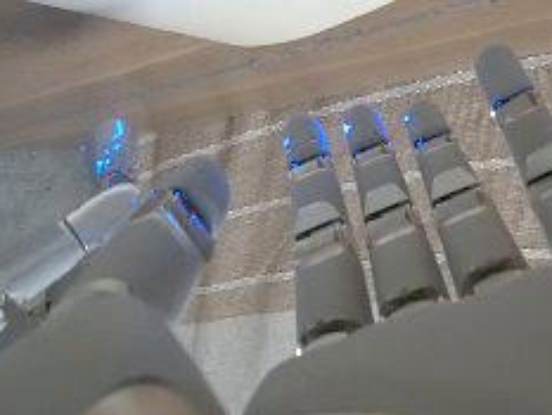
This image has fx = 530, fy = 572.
The estimated depth of the spot at (53,103) from the camera is 60.9 centimeters.
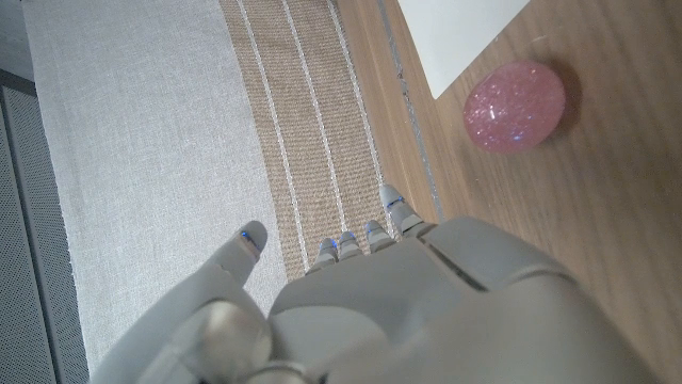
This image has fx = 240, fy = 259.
The estimated depth of the file @ (458,31) from the camera is 17.4 centimeters.
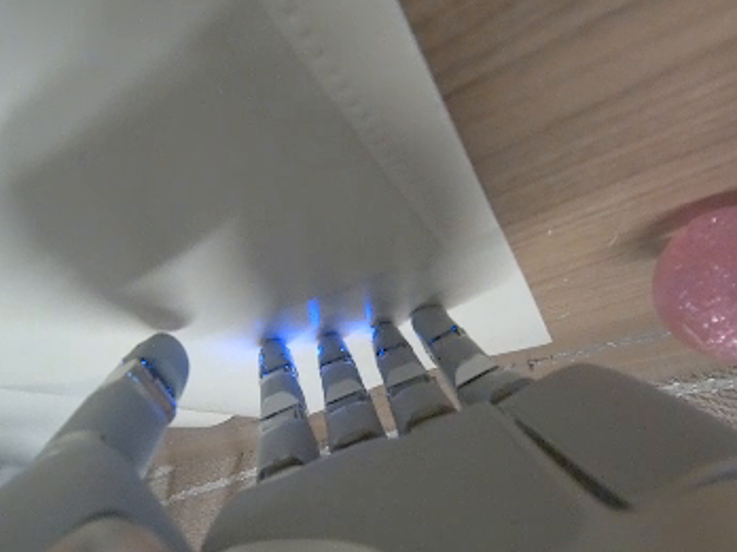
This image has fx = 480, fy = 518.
The estimated depth of the spot at (81,123) from the camera is 7.3 centimeters.
